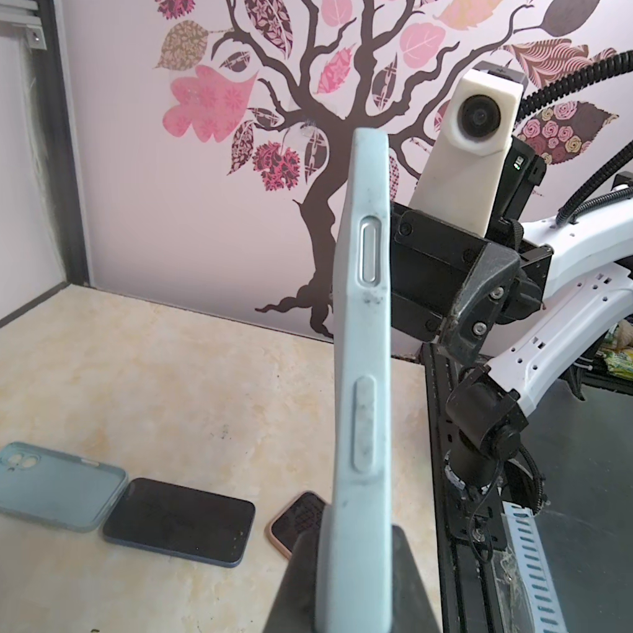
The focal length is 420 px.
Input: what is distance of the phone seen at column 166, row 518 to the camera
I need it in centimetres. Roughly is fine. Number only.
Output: 45
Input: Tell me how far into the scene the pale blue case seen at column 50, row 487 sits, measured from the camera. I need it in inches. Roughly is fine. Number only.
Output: 18
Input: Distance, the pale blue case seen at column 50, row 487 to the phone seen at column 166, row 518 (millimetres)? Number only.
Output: 140
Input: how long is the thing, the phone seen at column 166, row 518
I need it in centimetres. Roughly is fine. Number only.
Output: 15
